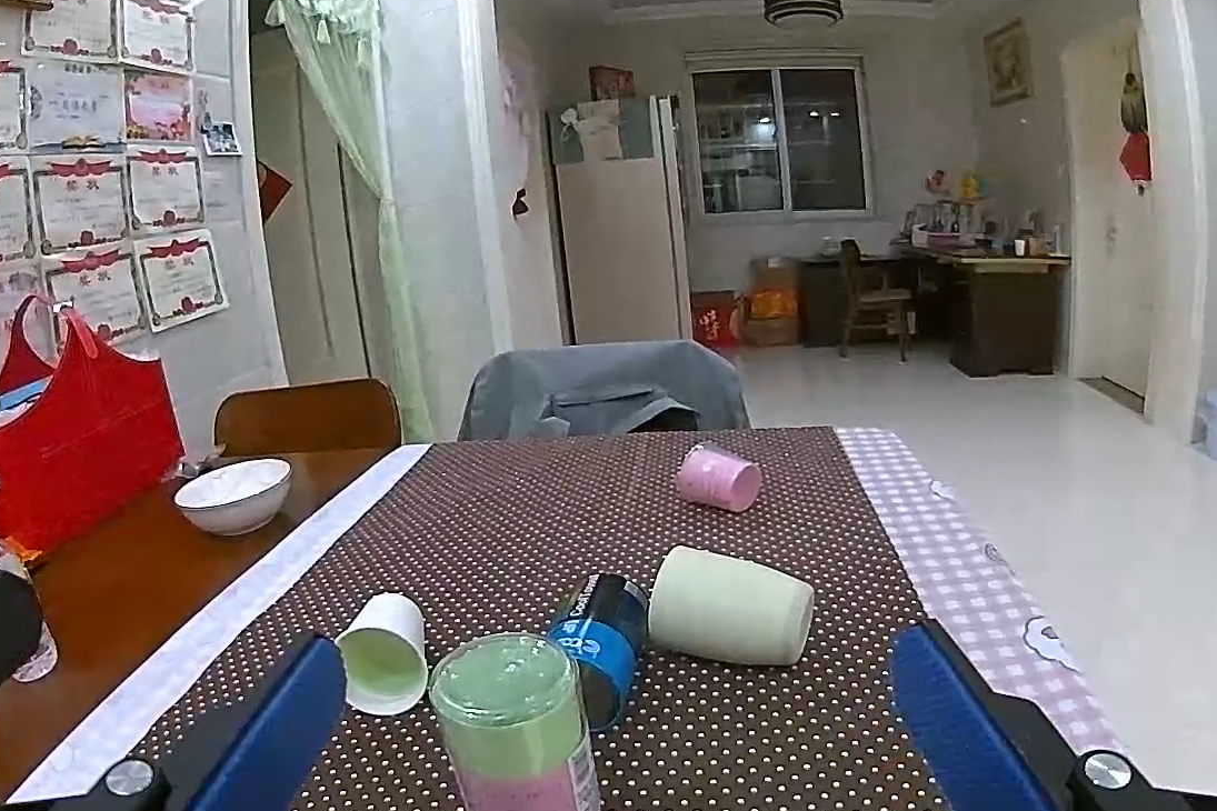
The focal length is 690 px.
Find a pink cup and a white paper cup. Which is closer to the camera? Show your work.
Pink cup: at (718, 478), depth: about 70.8 cm
White paper cup: at (385, 650), depth: about 45.8 cm
Compare the depths: 45.8 < 70.8
Closer: white paper cup
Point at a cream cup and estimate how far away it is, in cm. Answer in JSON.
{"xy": [732, 606], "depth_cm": 45.2}
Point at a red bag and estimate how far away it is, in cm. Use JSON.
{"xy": [66, 441], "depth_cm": 78.9}
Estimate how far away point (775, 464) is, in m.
0.837
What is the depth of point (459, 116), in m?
2.370
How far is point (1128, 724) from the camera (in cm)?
109.7
